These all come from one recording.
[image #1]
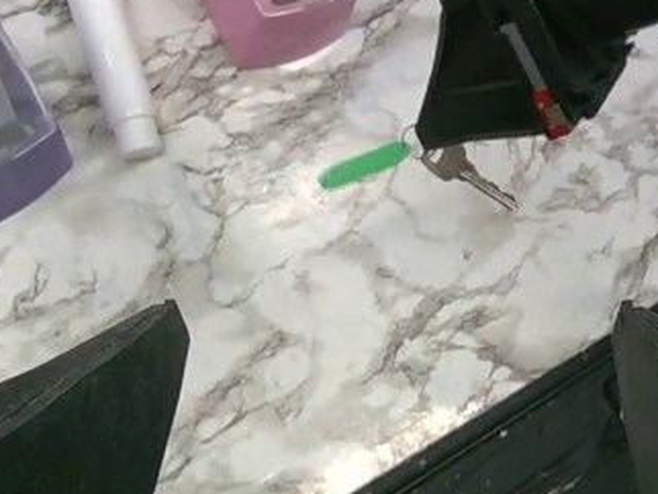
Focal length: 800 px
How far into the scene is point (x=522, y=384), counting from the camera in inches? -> Roughly 23.4 inches.
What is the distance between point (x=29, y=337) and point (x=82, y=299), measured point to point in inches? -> roughly 1.4 inches
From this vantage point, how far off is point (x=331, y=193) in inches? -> Looks like 22.8 inches.
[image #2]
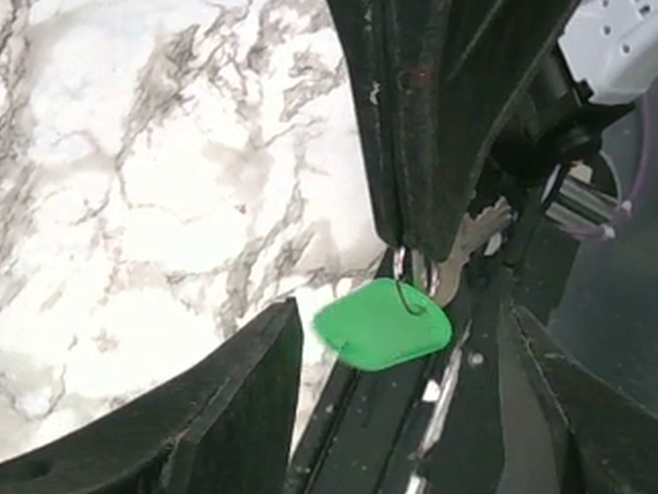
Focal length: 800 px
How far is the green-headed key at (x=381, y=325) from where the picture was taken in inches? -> Its depth is about 7.2 inches.
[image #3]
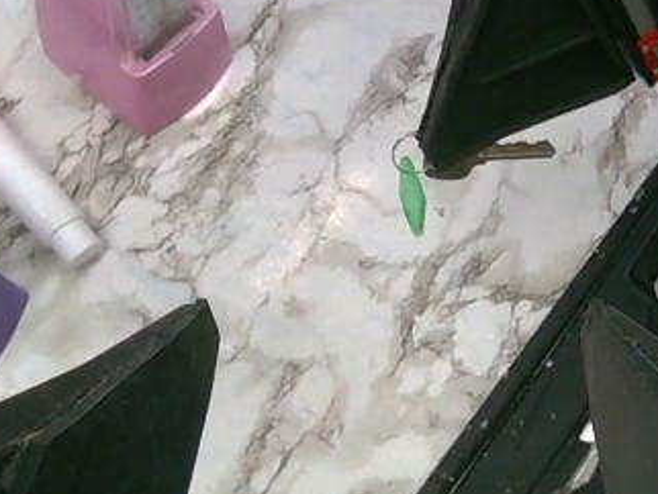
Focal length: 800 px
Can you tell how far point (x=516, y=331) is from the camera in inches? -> It's 22.2 inches away.
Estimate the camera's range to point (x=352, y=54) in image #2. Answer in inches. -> I'd estimate 6.1 inches.
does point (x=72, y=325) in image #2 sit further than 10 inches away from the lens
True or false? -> True.
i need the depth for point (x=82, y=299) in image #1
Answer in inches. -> 20.2 inches or so.
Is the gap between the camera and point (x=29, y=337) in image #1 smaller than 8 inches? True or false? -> False.
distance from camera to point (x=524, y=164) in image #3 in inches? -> 24.0 inches.
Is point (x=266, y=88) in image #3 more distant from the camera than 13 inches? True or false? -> True.
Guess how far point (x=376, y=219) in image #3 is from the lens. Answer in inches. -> Roughly 22.8 inches from the viewpoint.
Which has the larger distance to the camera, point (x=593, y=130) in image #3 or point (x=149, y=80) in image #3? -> Point (x=593, y=130) in image #3 sits farther back.
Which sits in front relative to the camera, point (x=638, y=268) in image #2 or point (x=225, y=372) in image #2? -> Point (x=225, y=372) in image #2 is closer.
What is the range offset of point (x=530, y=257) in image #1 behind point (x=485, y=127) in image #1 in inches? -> Point (x=530, y=257) in image #1 is farther by 10.9 inches.
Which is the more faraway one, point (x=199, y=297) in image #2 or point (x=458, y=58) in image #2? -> Point (x=199, y=297) in image #2 is more distant.
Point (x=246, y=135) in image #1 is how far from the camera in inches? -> About 22.3 inches.
